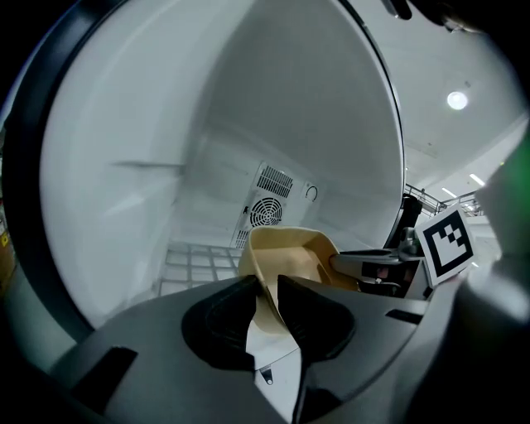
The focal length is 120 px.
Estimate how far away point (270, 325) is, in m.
0.095
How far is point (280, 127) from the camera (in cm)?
17.4
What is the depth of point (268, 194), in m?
0.270
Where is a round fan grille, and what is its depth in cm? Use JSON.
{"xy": [266, 212], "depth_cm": 27.0}
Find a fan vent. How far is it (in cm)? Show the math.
Location: (275, 181)
Opposite edges: (271, 191), (279, 171)
Size in the image = √((279 − 271)² + (191 − 171)²) = 22 px
True size ≈ 4.8 cm
Distance from the camera = focal length × true size ÷ size in the image = 120 × 4.8 ÷ 22 = 26.2 cm
